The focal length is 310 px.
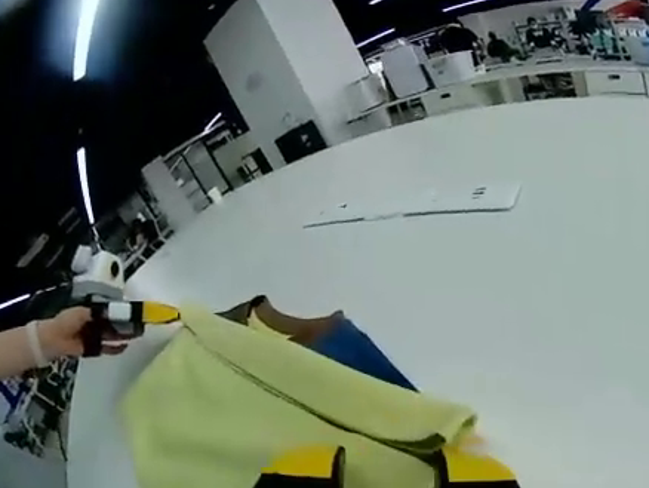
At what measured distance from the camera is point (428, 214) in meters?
0.305

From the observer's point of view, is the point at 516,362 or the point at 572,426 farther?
the point at 516,362

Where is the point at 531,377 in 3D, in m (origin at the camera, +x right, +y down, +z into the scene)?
(0.096, 0.061, 0.113)

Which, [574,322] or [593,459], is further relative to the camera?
[574,322]

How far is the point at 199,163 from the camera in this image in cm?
528.5

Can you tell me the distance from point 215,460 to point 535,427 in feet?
0.602

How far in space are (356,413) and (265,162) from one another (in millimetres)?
3589

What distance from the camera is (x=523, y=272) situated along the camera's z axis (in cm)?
17.3

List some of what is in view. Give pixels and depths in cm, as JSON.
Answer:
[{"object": "yellow-green cloth", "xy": [249, 411], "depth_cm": 18.2}, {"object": "dark blue garment", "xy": [360, 352], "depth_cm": 17.9}, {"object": "white power strip", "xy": [412, 203], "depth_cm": 34.0}]

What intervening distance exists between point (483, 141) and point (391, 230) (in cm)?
26.0

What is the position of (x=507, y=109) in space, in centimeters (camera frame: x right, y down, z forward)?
(39.4, -33.3, 58.4)

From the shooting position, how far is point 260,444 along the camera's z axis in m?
0.153

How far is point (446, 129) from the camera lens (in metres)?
0.592

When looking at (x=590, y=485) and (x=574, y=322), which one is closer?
(x=590, y=485)

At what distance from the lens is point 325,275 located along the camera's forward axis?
30.1 cm

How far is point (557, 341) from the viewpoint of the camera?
0.119 meters

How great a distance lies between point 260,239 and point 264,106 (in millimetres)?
2803

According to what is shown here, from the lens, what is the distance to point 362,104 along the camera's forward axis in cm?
245.9
